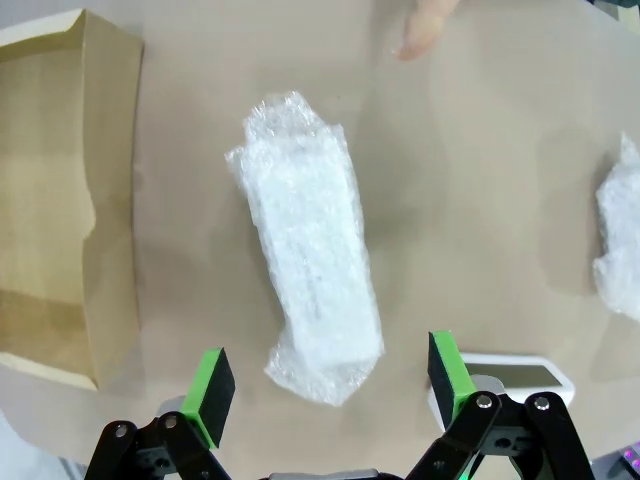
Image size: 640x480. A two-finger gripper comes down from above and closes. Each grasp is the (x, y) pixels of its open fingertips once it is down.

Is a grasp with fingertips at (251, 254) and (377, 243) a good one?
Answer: Yes

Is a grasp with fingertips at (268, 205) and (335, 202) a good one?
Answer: No

